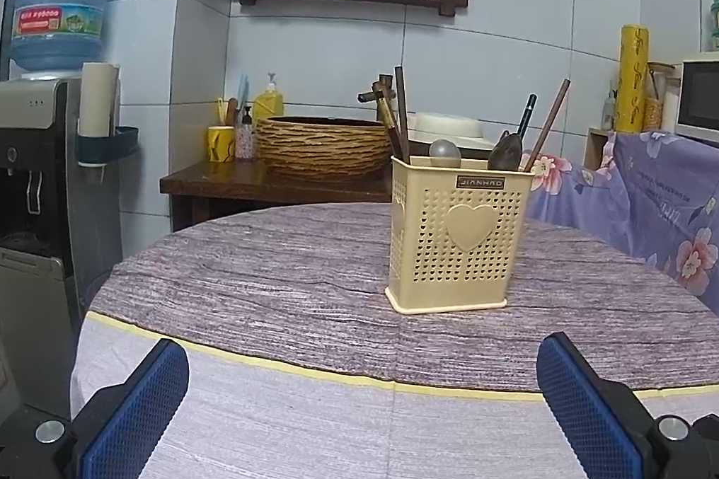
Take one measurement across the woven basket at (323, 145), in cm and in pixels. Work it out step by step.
Physical size ≈ 14.6 cm
Edge pixels: (321, 178), (323, 118)
Apparent size = sqrt((323 - 321)^2 + (178 - 118)^2) = 60 px
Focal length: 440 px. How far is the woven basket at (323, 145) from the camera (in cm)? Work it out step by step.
Depth = focal length * physical size / apparent size = 440 * 14.6 / 60 = 107.1 cm
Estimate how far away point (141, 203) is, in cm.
108.2
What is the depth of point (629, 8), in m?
1.26
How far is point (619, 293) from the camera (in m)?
0.50
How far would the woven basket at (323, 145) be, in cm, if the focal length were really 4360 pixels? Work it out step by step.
Depth = focal length * physical size / apparent size = 4360 * 14.6 / 60 = 1060.9 cm
